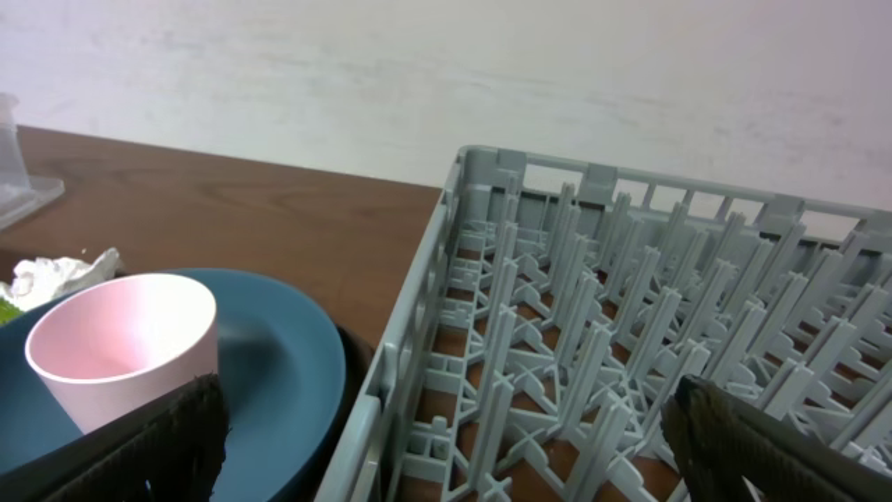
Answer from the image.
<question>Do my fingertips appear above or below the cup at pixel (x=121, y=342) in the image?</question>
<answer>Below.</answer>
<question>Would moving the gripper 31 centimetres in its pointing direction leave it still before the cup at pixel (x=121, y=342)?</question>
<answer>No.</answer>
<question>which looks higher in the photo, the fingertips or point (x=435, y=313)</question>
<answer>Point (x=435, y=313).</answer>
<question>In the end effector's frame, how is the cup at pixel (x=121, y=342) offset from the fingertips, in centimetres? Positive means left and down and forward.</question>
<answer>17.2, 7.4, 12.4</answer>
